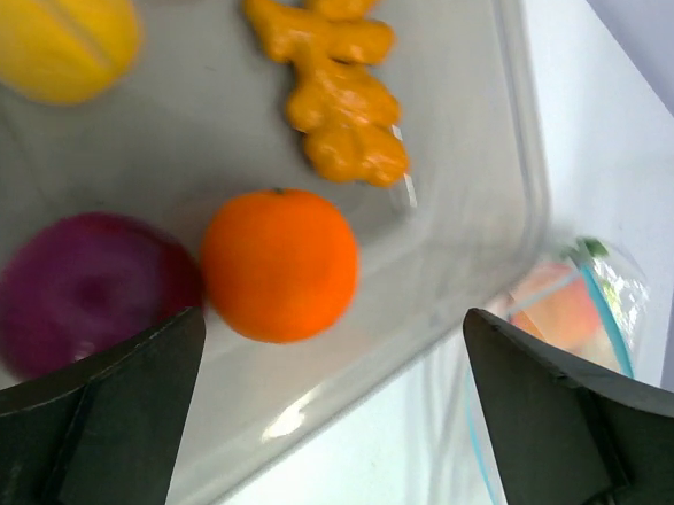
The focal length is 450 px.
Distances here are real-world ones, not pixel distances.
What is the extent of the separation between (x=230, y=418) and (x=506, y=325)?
0.591ft

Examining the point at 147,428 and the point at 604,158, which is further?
the point at 604,158

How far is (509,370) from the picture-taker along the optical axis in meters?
0.11

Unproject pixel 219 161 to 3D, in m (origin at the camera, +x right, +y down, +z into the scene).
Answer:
(-0.064, -0.050, 0.241)

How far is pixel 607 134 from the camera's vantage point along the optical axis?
523 mm

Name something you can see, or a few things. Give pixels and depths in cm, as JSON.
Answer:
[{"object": "yellow fruit", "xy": [48, 38], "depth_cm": 15.1}, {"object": "bag", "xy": [571, 307], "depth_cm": 36.5}]

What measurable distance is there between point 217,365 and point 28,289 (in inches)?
4.49

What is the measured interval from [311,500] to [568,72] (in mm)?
471

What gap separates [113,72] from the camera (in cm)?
17.2

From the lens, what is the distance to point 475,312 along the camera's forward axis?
0.14 metres

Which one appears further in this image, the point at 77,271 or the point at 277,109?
the point at 277,109

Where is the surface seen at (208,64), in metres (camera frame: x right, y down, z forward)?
(-0.069, -0.100, 0.237)

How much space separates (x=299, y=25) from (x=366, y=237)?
135mm

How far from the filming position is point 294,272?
7.38 inches

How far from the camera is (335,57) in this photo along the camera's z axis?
262 millimetres

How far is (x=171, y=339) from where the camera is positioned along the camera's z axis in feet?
0.39

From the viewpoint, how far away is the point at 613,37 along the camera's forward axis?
0.52m

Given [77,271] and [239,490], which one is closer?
[77,271]
